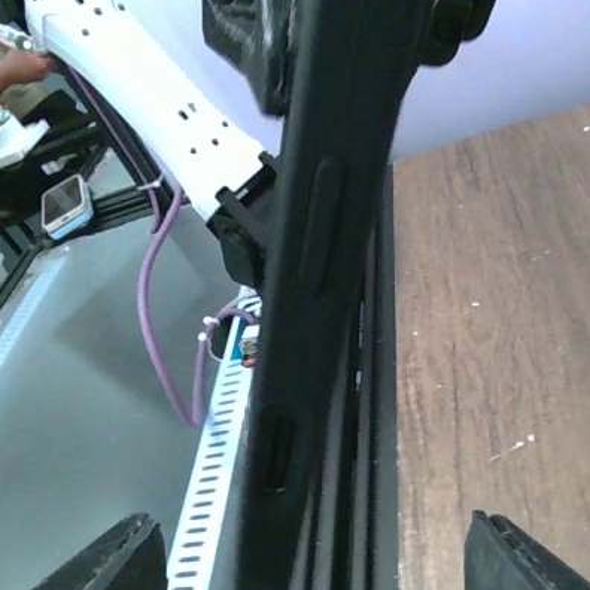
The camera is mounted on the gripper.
Input: How far must the end effector move forward until its tips are level with the slotted rail at (206, 490), in cm? No need to be exact.
Output: Roughly 29 centimetres ahead of the tips.
Input: Side of the slotted rail at (206, 490) with respect to the end effector: left or right?
Output: I'm going with left.
